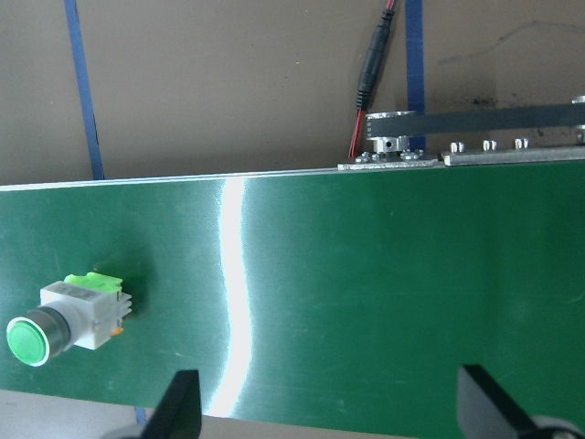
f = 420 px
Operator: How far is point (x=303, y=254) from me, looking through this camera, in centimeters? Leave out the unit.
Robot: 23.0
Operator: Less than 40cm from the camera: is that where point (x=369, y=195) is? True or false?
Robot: True
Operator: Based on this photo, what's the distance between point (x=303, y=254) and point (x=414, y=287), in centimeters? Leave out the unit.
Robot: 6.1
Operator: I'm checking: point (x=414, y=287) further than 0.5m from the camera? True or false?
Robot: False
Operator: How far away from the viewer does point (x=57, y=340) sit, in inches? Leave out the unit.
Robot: 9.2
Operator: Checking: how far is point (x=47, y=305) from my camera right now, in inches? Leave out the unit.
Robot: 9.5
